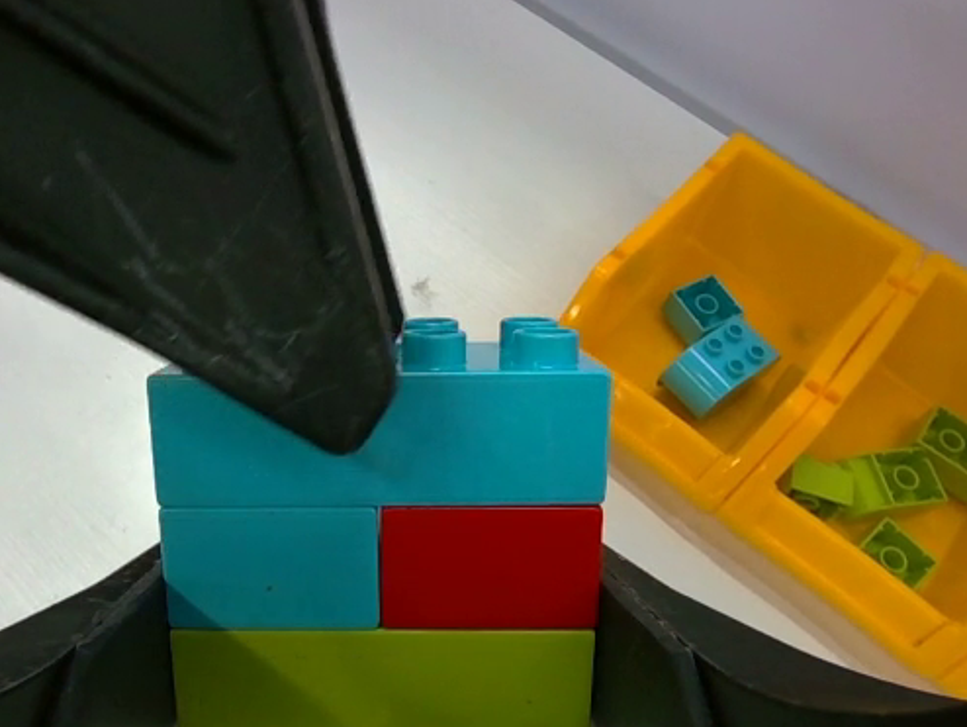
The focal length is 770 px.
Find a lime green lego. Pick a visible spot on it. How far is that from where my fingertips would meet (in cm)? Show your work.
Where the fingertips would meet: at (381, 544), depth ≈ 14.9 cm
Lime green lego: at (398, 684), depth ≈ 11.5 cm
Ahead = object depth − fingertip depth = 11.5 − 14.9 = -3.4 cm
Right of the fingertips ≈ 0.3 cm
Down from the fingertips ≈ 1.6 cm
Straight-line distance = √(ahead² + right² + down²) = √((-3.4)² + 0.3² + 1.6²) = 3.8 cm
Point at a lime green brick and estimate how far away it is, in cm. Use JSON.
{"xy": [889, 545], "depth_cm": 39.4}
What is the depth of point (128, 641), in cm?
10.0
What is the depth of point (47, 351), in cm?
43.6
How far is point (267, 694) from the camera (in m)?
0.117
